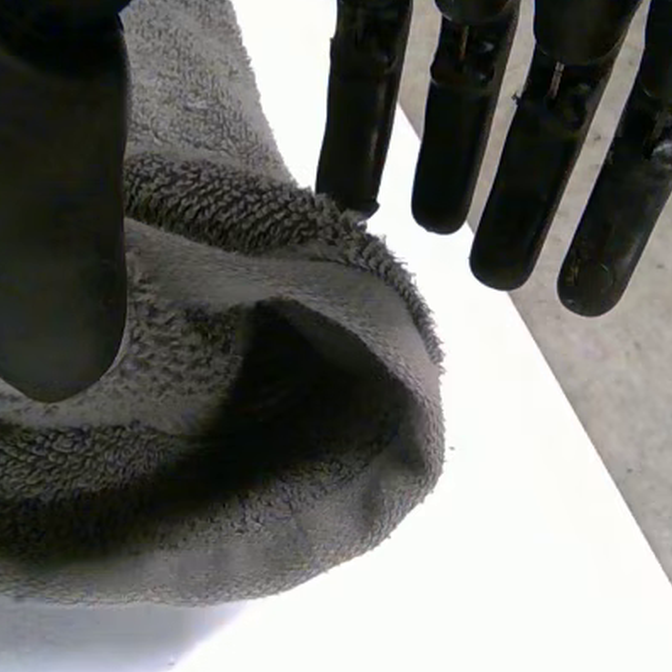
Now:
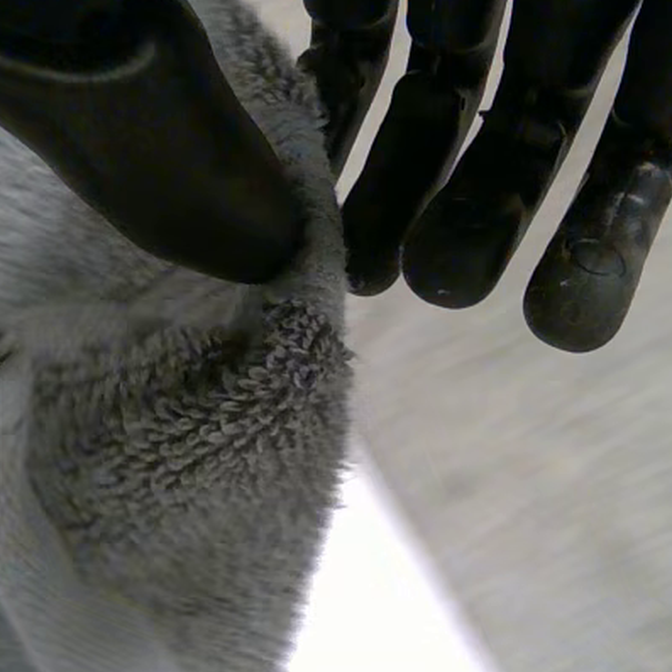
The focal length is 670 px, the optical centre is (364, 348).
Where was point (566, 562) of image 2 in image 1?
out of view
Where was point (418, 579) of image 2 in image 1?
[539, 359]
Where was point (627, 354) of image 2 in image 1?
out of view
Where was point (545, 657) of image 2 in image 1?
[648, 430]
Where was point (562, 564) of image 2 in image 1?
out of view
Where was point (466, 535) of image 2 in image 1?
[584, 324]
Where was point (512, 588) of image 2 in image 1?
[623, 370]
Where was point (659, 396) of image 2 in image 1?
out of view
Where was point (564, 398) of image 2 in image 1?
out of view
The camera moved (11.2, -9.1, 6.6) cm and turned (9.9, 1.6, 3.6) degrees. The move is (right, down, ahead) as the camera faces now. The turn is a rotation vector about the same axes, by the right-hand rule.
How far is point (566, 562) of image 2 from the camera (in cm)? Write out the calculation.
Same point in image 1: out of view, so can't triangulate
Depth by eye ≈ 56.4 cm
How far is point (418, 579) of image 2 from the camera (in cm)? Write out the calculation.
Same point in image 1: (539, 359)
Lens distortion: small
With the camera's turn undone = (539, 359) rotated by (-9.9, -1.6, -3.6) degrees = (526, 465)
Parallax in y = 465 - 579 = -114 px
Pixels from centre = 465 - 348 = 117 px
Depth = (focal length · move down - pixels from centre · move ahead) / parallax = (670 · (-9.1) - 117 · 6.6) / (-114) = (-6097 - 772.2) / (-114) = -6869.2 / (-114) = 60.3 cm
